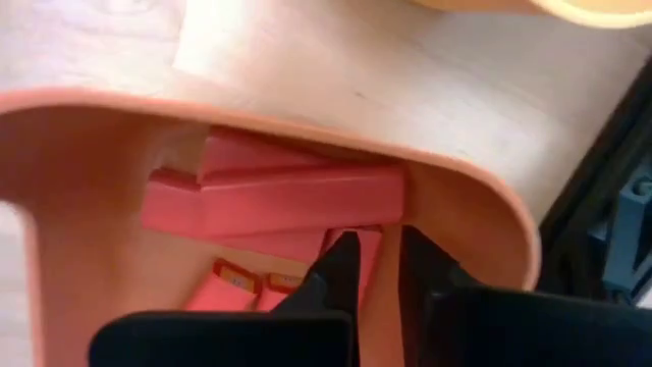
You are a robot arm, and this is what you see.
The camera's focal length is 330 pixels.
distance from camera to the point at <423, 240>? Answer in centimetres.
9.0 cm
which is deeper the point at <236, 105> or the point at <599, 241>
the point at <599, 241>
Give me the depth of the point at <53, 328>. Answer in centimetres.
12.4 cm
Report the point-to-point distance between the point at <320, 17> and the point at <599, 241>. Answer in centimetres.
17.2 cm
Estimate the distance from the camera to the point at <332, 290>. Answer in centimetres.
6.8 cm
